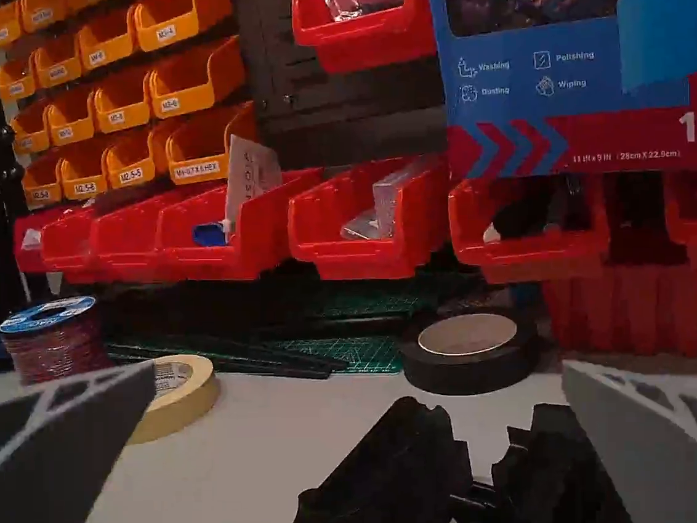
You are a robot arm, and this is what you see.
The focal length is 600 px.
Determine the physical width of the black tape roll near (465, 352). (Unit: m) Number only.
0.106

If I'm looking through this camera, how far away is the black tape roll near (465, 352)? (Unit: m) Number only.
0.447

